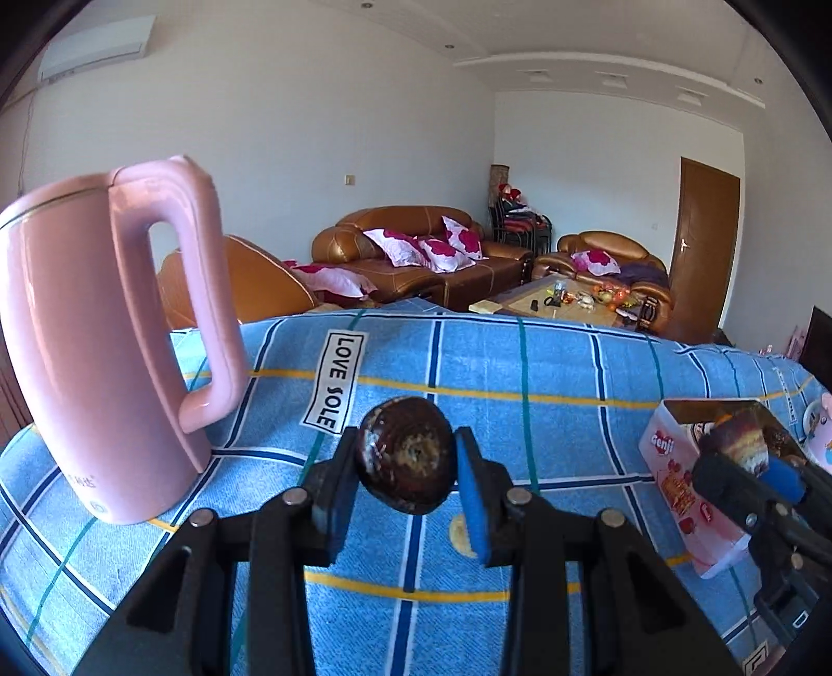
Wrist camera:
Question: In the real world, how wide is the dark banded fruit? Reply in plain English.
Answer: Edge to edge, the dark banded fruit spans 3.2 cm.

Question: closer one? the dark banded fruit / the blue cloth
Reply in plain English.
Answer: Between the blue cloth and the dark banded fruit, the nearer to the camera turns out to be the dark banded fruit.

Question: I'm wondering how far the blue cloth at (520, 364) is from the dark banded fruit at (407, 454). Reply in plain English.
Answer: As the crow flies, the dark banded fruit to the blue cloth is 19.3 cm.

